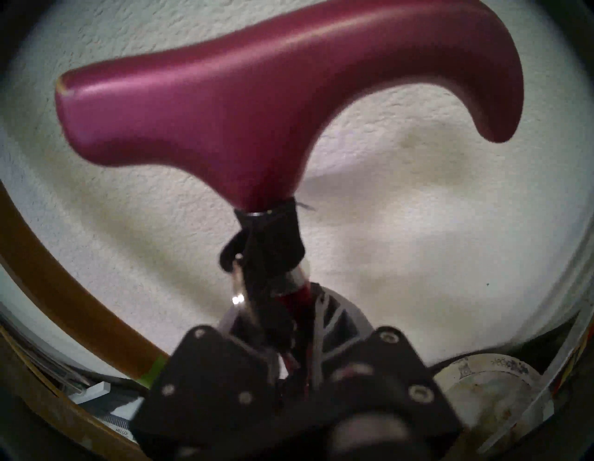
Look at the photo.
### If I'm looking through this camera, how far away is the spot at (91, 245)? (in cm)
The spot at (91, 245) sits 15.9 cm from the camera.

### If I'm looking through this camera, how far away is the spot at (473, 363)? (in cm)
The spot at (473, 363) sits 36.7 cm from the camera.

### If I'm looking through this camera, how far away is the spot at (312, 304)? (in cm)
The spot at (312, 304) sits 10.3 cm from the camera.

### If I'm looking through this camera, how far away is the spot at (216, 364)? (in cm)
The spot at (216, 364) sits 6.4 cm from the camera.

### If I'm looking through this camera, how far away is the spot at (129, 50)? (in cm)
The spot at (129, 50) sits 8.0 cm from the camera.

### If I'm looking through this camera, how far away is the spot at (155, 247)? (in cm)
The spot at (155, 247) sits 16.3 cm from the camera.

